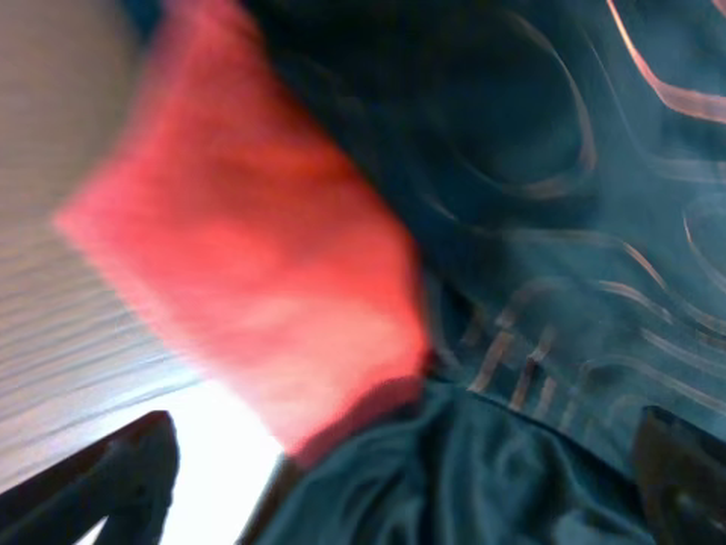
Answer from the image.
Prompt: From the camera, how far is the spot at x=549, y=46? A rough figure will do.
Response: Approximately 17 centimetres

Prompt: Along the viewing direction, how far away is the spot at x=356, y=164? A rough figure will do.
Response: Approximately 17 centimetres

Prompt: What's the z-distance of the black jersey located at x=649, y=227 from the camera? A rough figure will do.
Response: Approximately 19 centimetres

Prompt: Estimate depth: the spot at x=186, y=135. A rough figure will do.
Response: Approximately 17 centimetres

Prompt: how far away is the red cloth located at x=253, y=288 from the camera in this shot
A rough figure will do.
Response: Approximately 17 centimetres

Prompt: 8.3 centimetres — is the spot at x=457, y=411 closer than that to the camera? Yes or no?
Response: No

